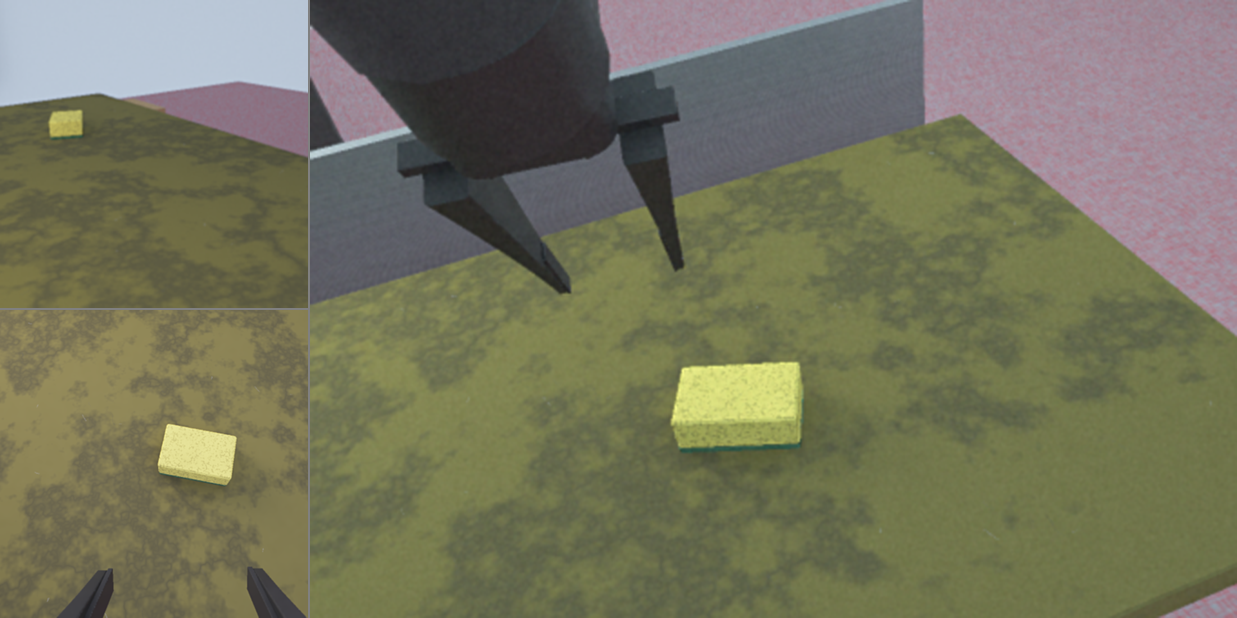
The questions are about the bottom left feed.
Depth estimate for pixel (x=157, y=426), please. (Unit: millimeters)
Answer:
458 mm.
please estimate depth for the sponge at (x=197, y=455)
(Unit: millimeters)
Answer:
397 mm.
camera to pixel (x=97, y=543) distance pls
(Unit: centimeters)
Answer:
40.2 cm.
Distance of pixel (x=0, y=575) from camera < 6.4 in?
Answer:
No.
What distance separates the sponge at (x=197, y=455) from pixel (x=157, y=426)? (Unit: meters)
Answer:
0.094 m.
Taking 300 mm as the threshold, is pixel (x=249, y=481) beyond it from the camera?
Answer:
Yes.
